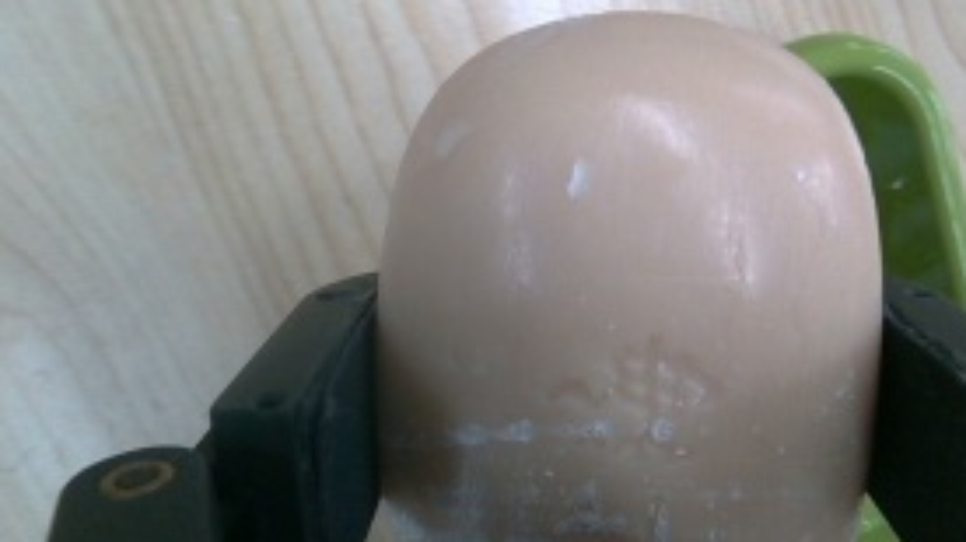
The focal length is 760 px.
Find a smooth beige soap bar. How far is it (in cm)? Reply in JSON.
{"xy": [628, 281], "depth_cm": 6.7}
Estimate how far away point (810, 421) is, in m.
0.074
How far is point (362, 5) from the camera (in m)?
0.156
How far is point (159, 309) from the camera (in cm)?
16.0
